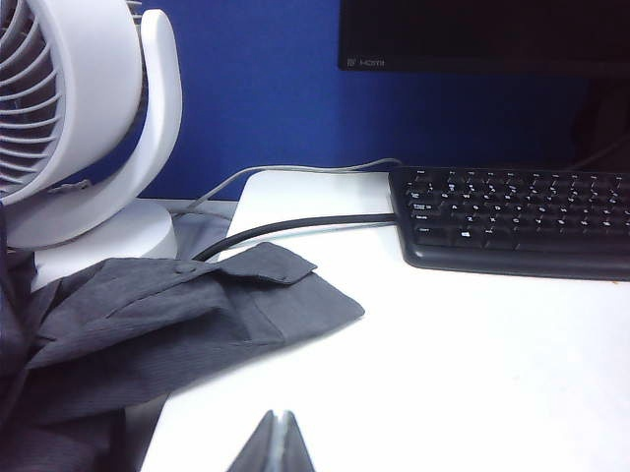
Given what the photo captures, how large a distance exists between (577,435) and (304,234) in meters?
0.247

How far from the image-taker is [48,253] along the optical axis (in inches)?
14.18

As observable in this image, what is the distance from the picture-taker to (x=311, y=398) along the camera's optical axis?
23.6 centimetres

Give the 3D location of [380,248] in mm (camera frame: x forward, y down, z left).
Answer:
(380, 9, -49)

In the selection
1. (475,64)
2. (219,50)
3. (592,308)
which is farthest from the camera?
(219,50)

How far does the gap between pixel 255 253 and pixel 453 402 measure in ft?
0.594

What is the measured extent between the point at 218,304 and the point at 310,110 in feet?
1.167

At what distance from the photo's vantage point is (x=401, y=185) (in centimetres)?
43.6

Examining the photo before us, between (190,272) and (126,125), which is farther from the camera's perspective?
(126,125)

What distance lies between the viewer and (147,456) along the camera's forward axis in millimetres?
204

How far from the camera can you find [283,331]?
10.47 inches

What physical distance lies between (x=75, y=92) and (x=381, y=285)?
0.776ft

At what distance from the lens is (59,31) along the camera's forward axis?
0.255 meters

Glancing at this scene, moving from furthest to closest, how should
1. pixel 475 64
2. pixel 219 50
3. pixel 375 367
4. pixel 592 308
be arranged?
pixel 219 50 → pixel 475 64 → pixel 592 308 → pixel 375 367

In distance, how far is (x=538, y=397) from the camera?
0.242m

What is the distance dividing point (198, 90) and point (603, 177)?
1.473 ft

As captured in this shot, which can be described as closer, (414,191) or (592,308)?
(592,308)

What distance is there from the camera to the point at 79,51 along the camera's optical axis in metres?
0.270

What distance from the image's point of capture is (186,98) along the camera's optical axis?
53.5cm

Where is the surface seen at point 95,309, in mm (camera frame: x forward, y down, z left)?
(226, 36, 114)

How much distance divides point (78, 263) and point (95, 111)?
12.2cm

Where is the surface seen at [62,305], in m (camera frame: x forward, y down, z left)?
(0.235, 0.036, 0.136)

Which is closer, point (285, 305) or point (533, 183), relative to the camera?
point (285, 305)
